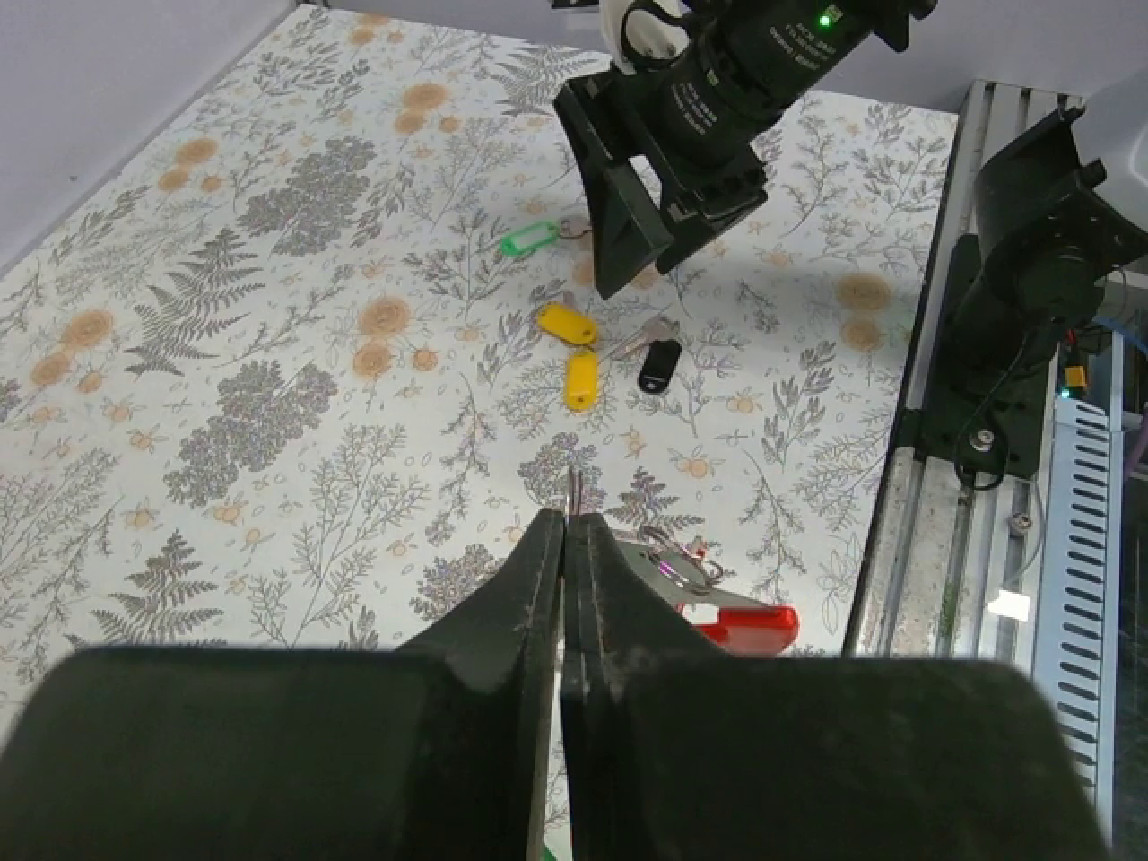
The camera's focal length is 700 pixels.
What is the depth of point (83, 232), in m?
0.601
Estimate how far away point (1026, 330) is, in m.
0.415
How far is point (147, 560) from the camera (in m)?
0.434
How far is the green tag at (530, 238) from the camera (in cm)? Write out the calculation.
Actual size: about 5.2 cm
Opposite edges: (501, 251), (559, 227)
Size in pixels = sqrt((559 - 501)^2 + (251 - 227)^2) = 63 px
Depth = focal length * actual size / size in pixels = 700 * 5.2 / 63 = 57.8 cm
